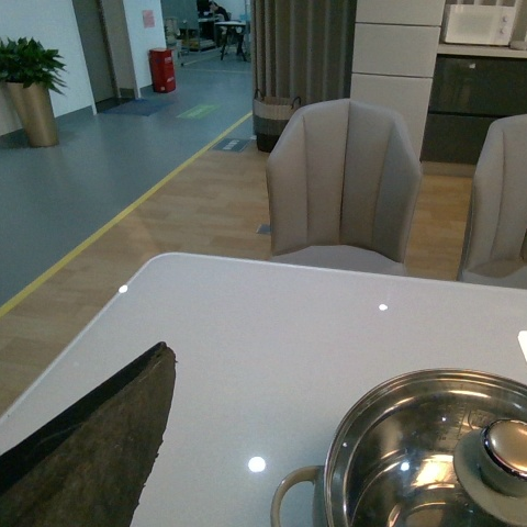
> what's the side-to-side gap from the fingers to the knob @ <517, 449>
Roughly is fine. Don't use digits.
twelve centimetres right
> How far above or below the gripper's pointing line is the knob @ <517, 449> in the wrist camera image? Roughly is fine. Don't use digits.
sixteen centimetres down
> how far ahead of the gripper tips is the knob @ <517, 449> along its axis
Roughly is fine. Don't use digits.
ten centimetres
